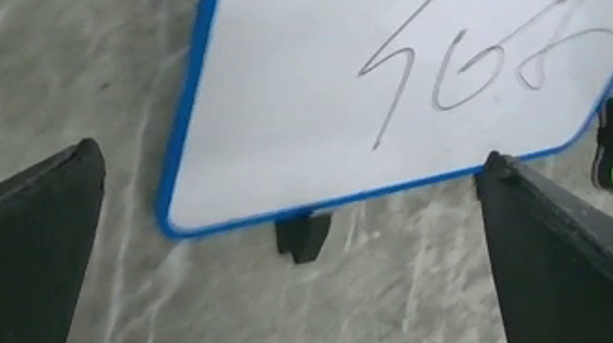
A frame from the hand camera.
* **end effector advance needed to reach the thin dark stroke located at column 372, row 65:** 12.7 centimetres
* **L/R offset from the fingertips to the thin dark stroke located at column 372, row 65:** Right 2.8 centimetres
